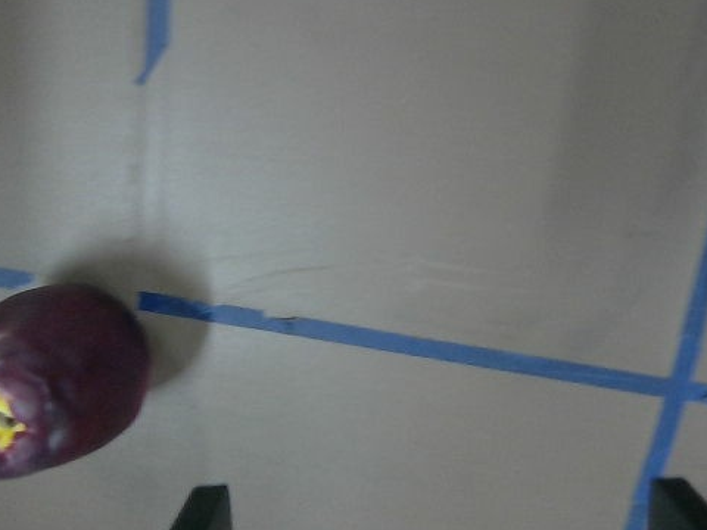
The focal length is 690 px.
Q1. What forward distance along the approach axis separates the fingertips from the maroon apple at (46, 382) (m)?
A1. 0.101 m.

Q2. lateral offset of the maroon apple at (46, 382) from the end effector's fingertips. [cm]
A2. 14.1 cm to the left.

